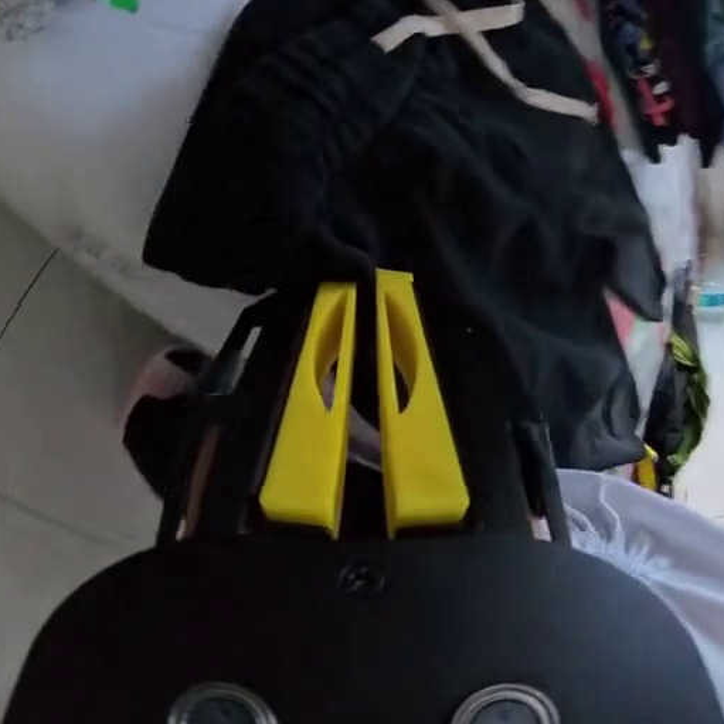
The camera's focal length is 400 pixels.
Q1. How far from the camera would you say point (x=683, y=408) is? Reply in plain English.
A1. 114.0 cm from the camera.

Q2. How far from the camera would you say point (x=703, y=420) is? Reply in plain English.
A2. 114.5 cm from the camera.

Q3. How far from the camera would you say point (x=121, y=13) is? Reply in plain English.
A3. 10.7 cm from the camera.

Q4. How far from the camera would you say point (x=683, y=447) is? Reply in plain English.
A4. 114.5 cm from the camera.

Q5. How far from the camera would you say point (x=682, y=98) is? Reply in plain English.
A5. 51.6 cm from the camera.

